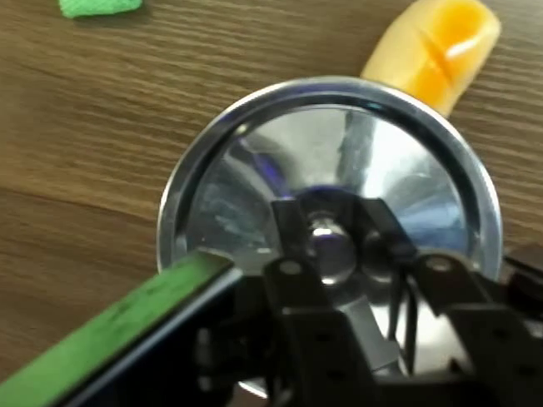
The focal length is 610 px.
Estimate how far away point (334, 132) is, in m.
0.177
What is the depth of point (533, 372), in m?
0.086
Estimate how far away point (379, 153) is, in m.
0.177
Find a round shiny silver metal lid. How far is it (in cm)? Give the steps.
Position in the image: (323, 131)
Edges: (174, 170), (490, 180)
Apparent size = sqrt((490 - 174)**2 + (180 - 170)**2) = 316 px
Actual size ~ 9.1 cm
Distance from the camera = focal length * actual size / apparent size = 610 * 9.1 / 316 = 17.6 cm
